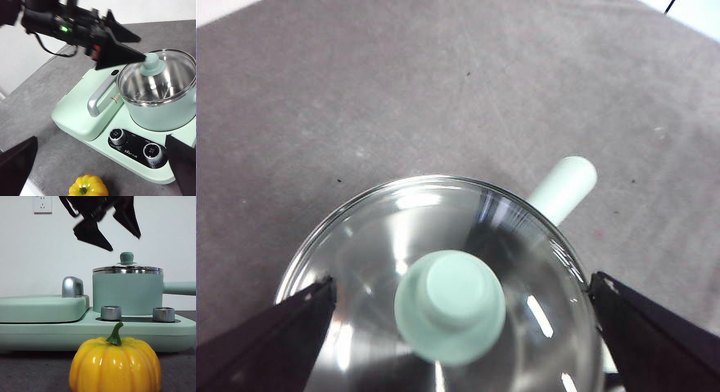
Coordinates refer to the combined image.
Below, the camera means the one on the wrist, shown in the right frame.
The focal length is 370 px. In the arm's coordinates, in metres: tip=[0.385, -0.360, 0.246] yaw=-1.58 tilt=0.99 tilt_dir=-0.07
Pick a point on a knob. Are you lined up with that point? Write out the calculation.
Knob: pixel (450, 304)
Spot straight below the gripper: (461, 315)
Error right in the picture ≈ -0.004 m
Error up in the picture ≈ 0.004 m
Picture right, in the arm's axes = (cos(yaw), sin(yaw)) = (cos(-1.58), sin(-1.58)) = (-0.009, -1.000)
Picture up, in the arm's axes = (-sin(yaw), cos(yaw)) = (1.000, -0.009)
Move = error right · picture right + error up · picture up = -0.004 · (-0.009, -1.000) + 0.004 · (1.000, -0.009) = (0.004, 0.004) m
Goal = tip + move = (0.385, -0.360) + (0.004, 0.004) = (0.389, -0.356) m
Distance to move = √(0.004² + 0.004²) = 0.006 m
Lined up (within 0.02 m)? 0.006 < 0.02, so yes
